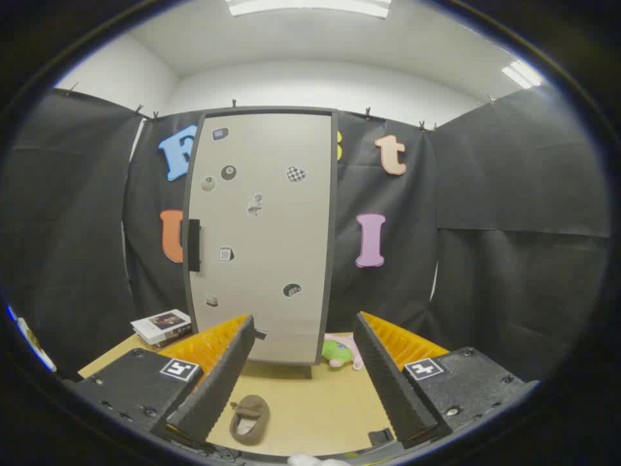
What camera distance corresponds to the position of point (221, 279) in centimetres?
50.8

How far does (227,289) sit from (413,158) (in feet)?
3.926

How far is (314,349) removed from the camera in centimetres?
53.8

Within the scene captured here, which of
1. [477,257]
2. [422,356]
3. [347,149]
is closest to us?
[422,356]

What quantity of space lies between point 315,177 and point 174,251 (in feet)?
3.122

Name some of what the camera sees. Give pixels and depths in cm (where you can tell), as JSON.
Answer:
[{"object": "black handle", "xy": [194, 244], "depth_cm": 49.2}, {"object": "wooden table", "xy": [326, 408]}, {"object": "tall pale shoe cabinet", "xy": [261, 233], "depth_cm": 51.1}, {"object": "brown slipper", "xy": [250, 419]}]

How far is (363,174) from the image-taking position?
1.065 m

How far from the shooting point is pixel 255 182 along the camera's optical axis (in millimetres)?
505

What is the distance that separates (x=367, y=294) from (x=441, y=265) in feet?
1.605

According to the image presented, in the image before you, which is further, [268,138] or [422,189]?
[422,189]

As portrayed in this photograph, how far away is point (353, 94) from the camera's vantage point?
1093mm

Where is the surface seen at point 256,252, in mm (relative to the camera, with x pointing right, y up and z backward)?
(-136, -55, -512)

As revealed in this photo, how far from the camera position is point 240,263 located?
510 mm

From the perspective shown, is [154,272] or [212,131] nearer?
[212,131]

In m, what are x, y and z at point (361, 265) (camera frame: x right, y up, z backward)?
(0.276, -0.195, -1.082)

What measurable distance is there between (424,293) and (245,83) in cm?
205.8

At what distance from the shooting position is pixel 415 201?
107.0 cm

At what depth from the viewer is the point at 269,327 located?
0.524 metres
